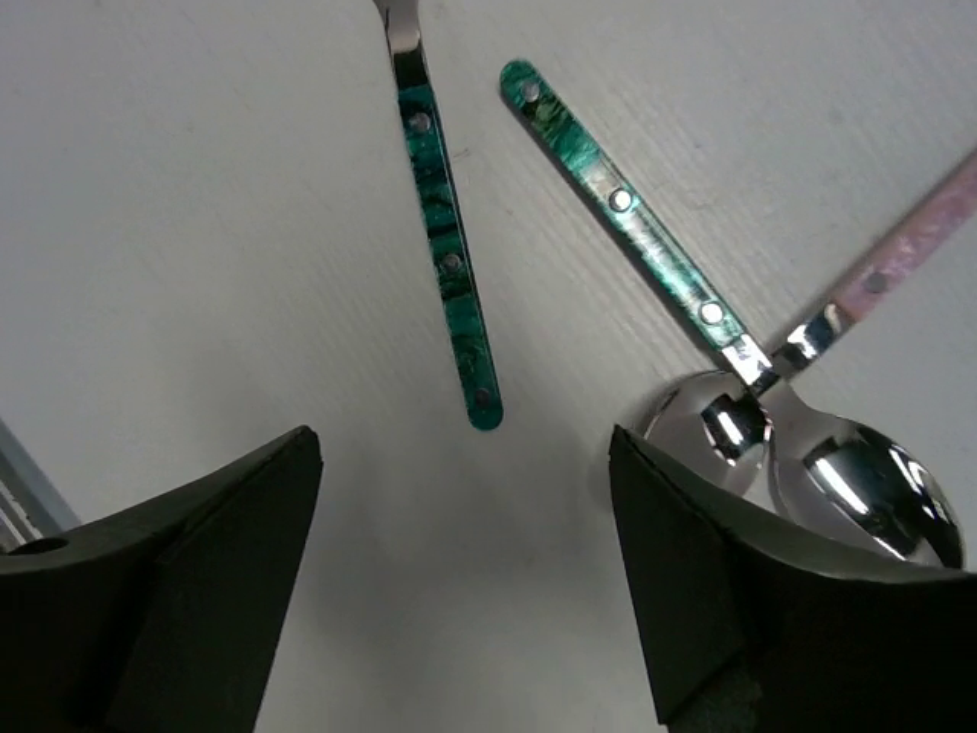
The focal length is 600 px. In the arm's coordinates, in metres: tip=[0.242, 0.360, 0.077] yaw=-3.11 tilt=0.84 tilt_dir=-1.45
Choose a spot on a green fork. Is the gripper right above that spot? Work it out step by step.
Green fork: at (444, 260)
Where the gripper would land: (488, 414)
Offset right in the image ≈ -0.014 m
Offset up in the image ≈ 0.052 m
Image right, in the arm's axes = (cos(yaw), sin(yaw)) = (cos(-3.11), sin(-3.11)) = (-1.000, -0.032)
Image up, in the arm's axes = (-sin(yaw), cos(yaw)) = (0.032, -1.000)
Move = offset right × image right + offset up × image up = -0.014 × (-1.000, -0.032) + 0.052 × (0.032, -1.000) = (0.016, -0.052) m
New position = tip + move = (0.242, 0.360) + (0.016, -0.052) = (0.258, 0.308) m
Length of the move = √(0.016² + (-0.052)²) = 0.054 m
Lined up (within 0.02 m)? 0.054 ≥ 0.02, so no
